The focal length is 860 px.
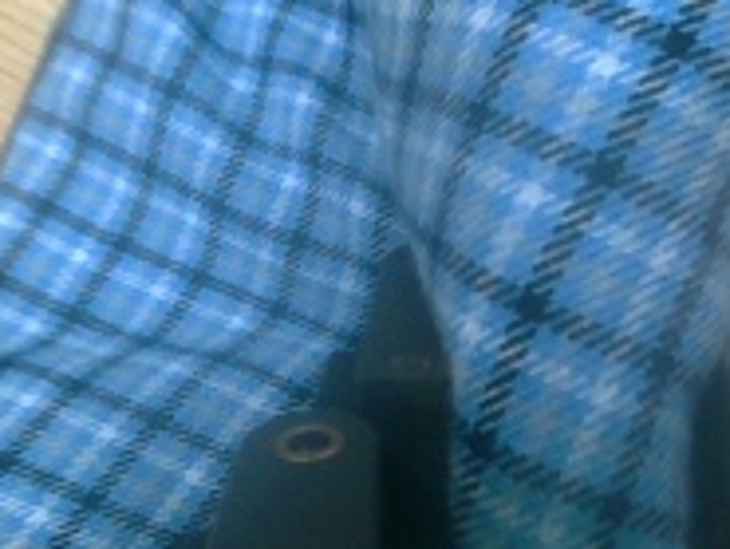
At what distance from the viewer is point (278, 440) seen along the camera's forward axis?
75 mm

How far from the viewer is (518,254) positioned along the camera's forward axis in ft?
0.232

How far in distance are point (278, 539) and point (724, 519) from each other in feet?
0.128

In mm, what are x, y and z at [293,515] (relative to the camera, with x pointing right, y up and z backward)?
(-5, -18, -65)

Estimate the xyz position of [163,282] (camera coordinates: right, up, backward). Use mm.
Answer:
(-28, -1, -125)

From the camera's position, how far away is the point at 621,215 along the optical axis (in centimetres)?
6.7

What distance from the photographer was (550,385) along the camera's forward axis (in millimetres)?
71

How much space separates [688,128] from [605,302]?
16 mm

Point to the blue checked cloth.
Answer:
[514, 80]

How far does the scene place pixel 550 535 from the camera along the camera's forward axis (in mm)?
72

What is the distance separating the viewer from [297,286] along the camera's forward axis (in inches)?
4.71

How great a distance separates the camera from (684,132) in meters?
0.066

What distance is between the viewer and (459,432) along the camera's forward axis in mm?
75
